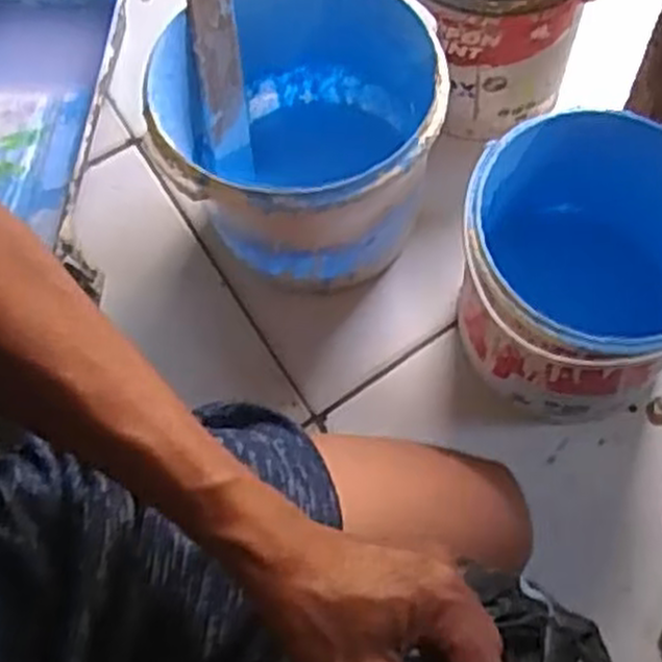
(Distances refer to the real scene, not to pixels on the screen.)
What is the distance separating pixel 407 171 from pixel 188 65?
193mm

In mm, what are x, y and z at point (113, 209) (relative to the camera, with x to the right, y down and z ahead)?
(-192, -114, 750)

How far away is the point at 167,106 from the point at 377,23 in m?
0.171

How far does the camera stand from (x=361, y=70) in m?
0.677

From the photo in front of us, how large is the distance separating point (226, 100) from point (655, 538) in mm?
461

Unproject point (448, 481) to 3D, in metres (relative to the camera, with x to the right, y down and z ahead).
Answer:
(0.077, 0.091, 0.542)

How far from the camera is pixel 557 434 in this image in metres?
0.649

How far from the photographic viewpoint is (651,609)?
1.965ft

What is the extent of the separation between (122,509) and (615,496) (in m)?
0.365

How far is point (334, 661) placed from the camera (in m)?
0.372

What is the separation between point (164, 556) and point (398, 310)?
322 mm

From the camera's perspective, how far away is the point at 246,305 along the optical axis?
729 mm

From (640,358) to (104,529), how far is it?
31.0 cm

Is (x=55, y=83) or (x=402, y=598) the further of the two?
(x=55, y=83)

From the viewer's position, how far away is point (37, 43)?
79.4 centimetres

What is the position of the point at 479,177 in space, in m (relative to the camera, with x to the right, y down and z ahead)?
(0.100, -0.104, 0.535)

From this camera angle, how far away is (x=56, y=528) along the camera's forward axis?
44.8 centimetres

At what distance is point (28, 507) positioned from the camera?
45.0cm

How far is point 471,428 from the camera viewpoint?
0.657 meters
